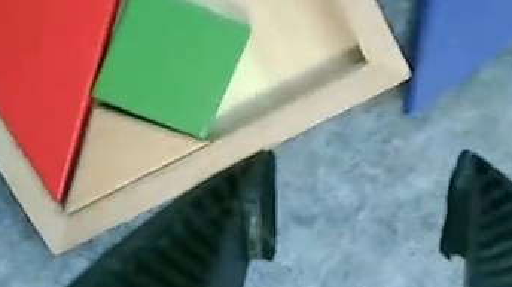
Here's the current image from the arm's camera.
<question>Find the true width of the green square at (x=174, y=51). Answer in centimetres. Leave out the unit.</question>
<answer>3.5</answer>
